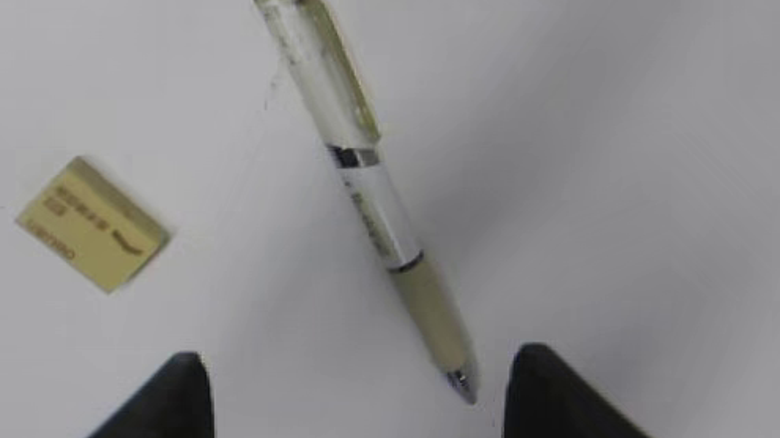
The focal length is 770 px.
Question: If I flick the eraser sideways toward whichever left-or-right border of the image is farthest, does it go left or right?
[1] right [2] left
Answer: 1

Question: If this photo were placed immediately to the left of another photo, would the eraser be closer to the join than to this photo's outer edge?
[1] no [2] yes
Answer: 1

